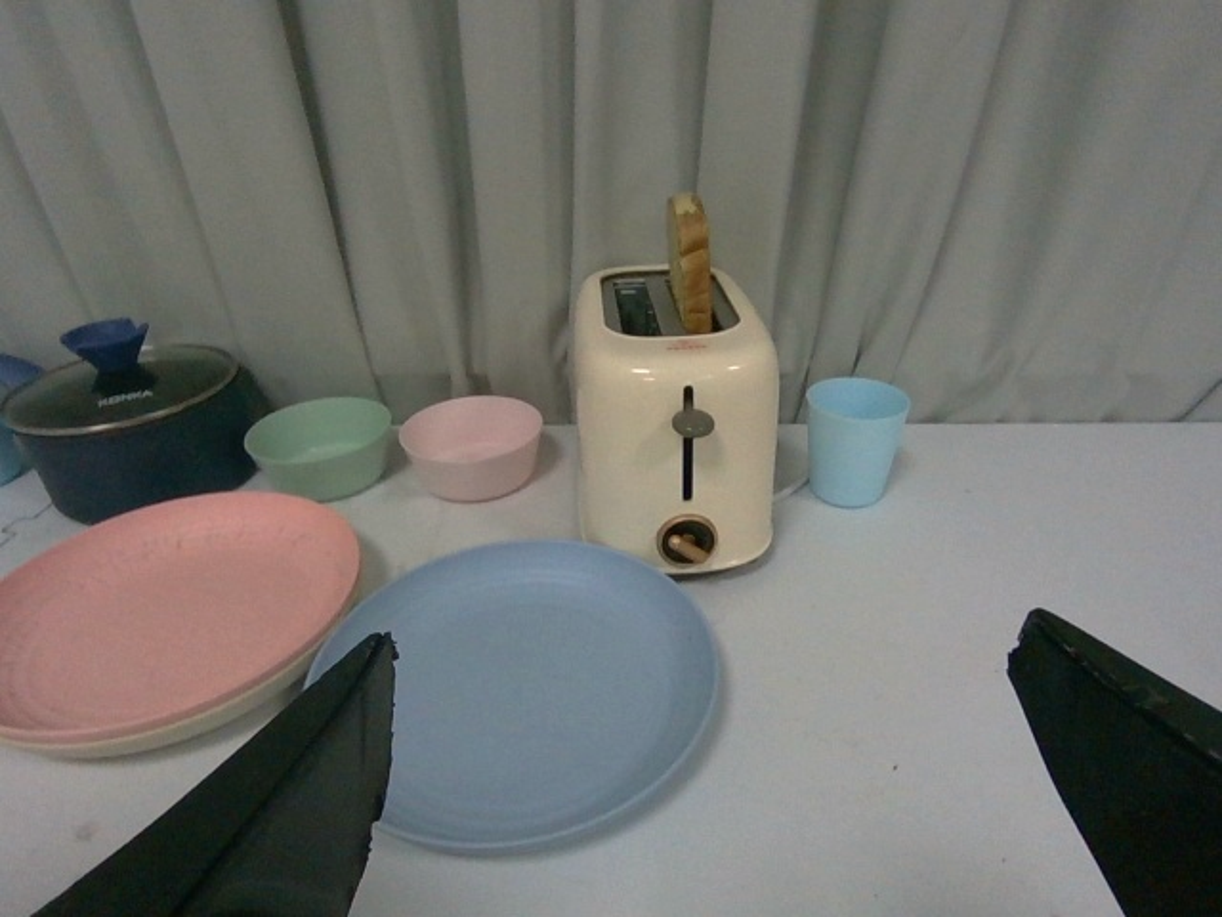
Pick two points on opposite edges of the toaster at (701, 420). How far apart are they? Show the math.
Real size: about 12.4 cm
Edge pixels: (577, 420), (776, 420)
Size in the image = 776 - 577 = 199 px
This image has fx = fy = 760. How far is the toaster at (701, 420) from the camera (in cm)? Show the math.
Depth = focal length * real size / size in the image = 760 * 12.4 / 199 = 47.4 cm
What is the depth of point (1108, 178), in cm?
57.5
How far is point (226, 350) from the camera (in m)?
0.674
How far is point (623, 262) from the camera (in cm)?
62.4
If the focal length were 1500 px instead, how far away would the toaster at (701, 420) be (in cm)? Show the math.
Depth = focal length * real size / size in the image = 1500 * 12.4 / 199 = 93.5 cm
